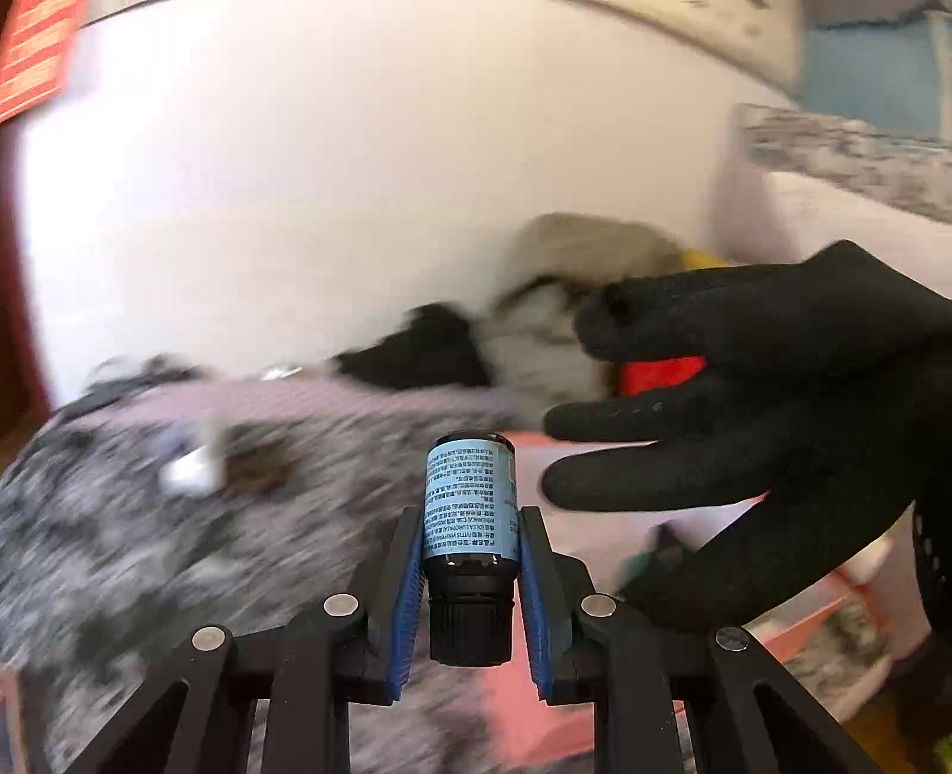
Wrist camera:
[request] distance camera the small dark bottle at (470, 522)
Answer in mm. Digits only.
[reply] 100
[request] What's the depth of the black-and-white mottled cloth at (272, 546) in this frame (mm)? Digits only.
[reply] 444
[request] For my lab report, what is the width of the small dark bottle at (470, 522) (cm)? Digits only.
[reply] 2.5
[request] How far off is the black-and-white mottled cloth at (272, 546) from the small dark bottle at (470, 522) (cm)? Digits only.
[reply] 44.9
